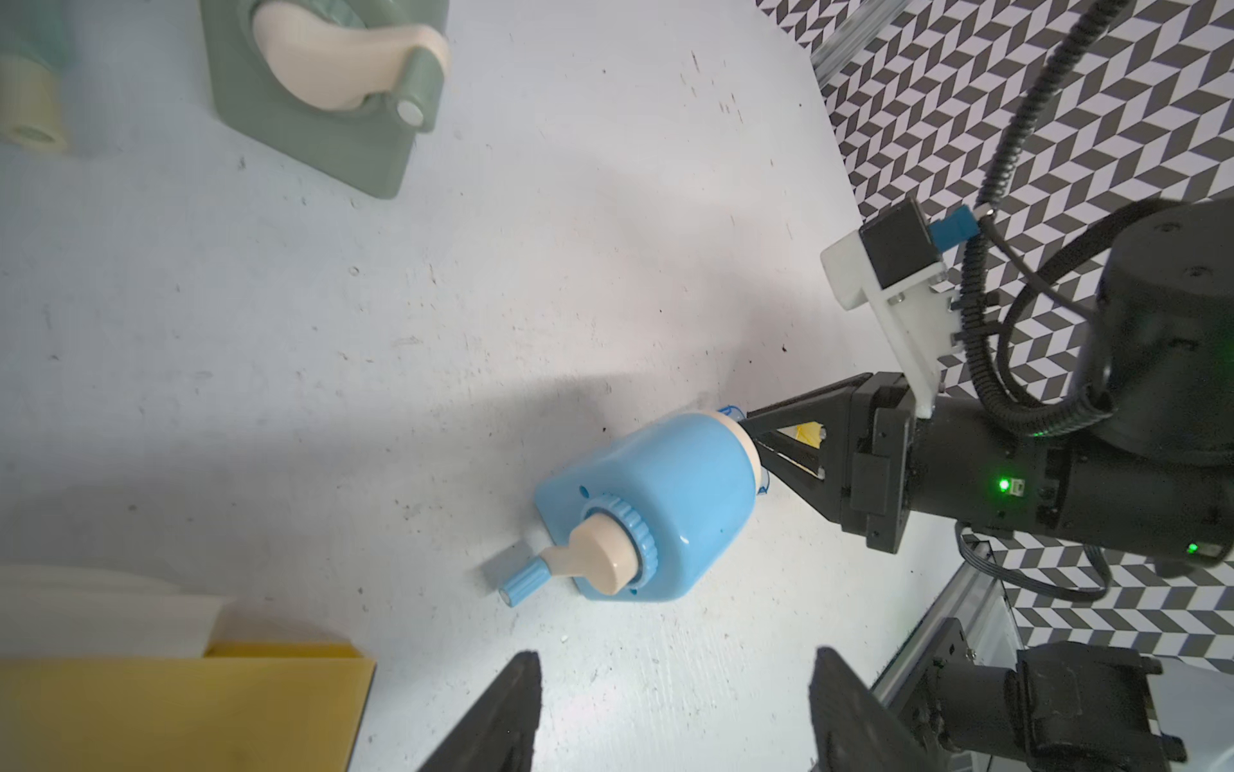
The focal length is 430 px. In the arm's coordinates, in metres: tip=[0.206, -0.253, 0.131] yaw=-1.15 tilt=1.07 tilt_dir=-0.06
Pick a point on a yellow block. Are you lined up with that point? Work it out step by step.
Yellow block: pixel (180, 707)
Spot straight below the gripper: (472, 642)
Gap right in the picture ≈ -0.078 m
Gap up in the picture ≈ -0.009 m
Picture right, in the arm's axes = (cos(yaw), sin(yaw)) = (cos(-1.15), sin(-1.15)) = (0.408, -0.913)
Picture up, in the arm's axes = (-sin(yaw), cos(yaw)) = (0.913, 0.408)
Move = gap right * picture right + gap up * picture up = -0.078 * (0.408, -0.913) + (-0.009) * (0.913, 0.408) = (-0.040, 0.068) m
Goal = tip + move = (0.206, -0.253) + (-0.040, 0.068) = (0.166, -0.185) m
Length of the move = sqrt((-0.040)^2 + 0.068^2) = 0.079 m
Lined up (within 0.02 m)? 0.079 >= 0.02, so no
